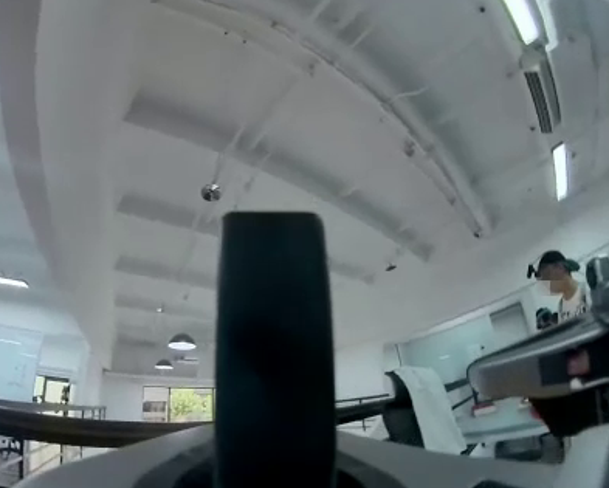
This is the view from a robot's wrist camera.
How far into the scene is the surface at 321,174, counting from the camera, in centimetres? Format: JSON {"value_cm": 294.5}
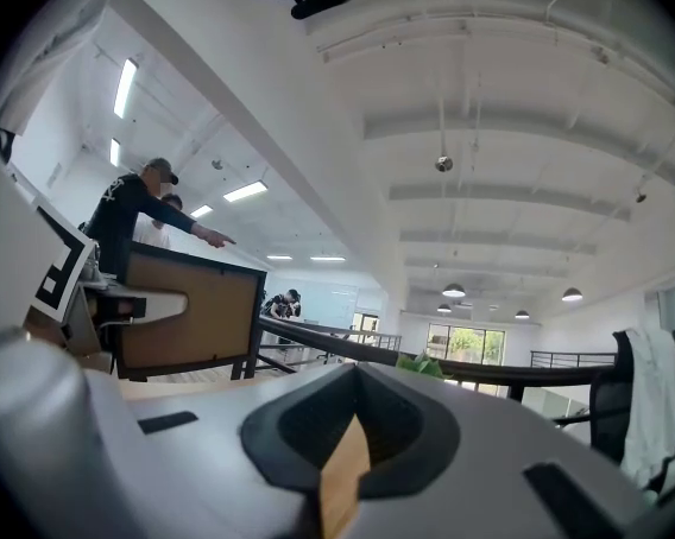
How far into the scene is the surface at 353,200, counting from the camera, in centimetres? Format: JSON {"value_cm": 223.5}
